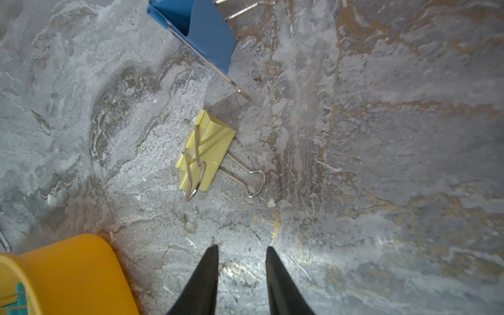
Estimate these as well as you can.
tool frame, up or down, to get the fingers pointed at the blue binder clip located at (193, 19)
up
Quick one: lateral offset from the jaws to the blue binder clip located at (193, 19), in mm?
26 mm to the left
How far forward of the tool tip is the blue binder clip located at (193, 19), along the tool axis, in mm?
46 mm
